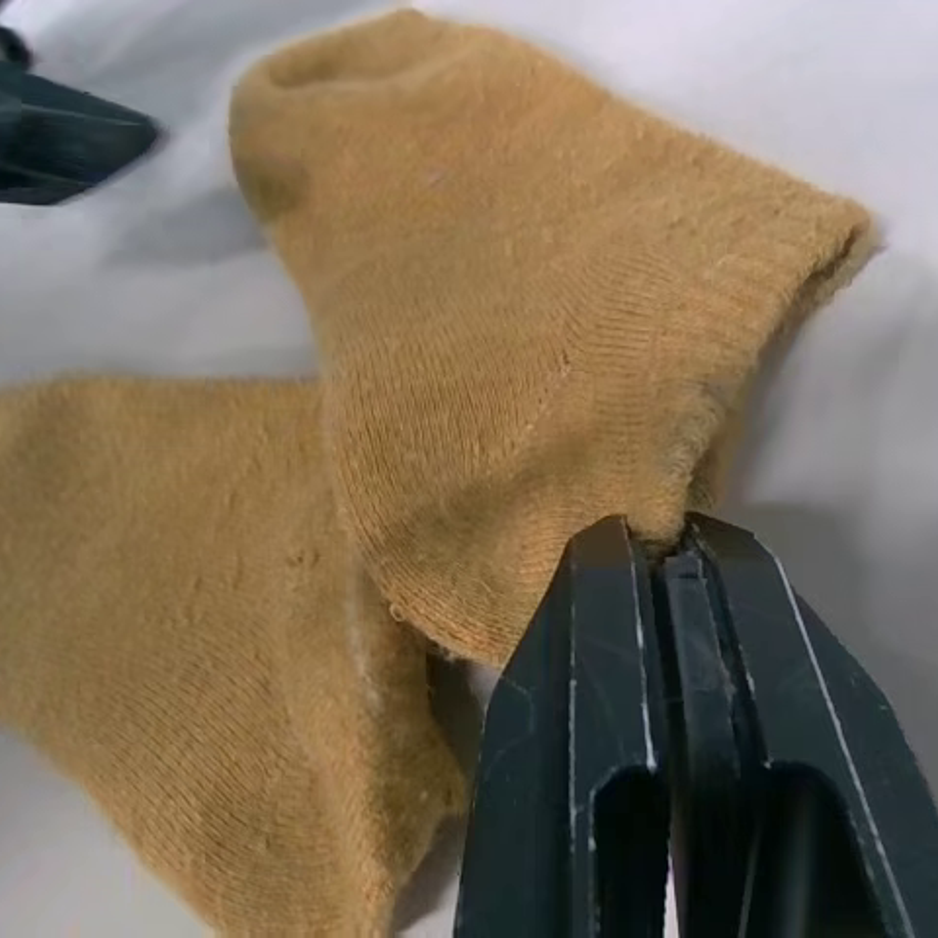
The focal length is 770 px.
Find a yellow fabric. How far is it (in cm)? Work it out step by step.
Pixel: (548, 278)
Edges: (83, 784), (608, 96)
Apparent size = √((608 − 83)² + (784 − 96)²) = 865 px
Actual size ≈ 14.5 cm
Depth = focal length × actual size / apparent size = 770 × 14.5 / 865 = 12.9 cm
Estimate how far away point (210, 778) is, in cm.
10.6
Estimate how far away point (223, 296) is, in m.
0.183
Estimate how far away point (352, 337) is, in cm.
12.6
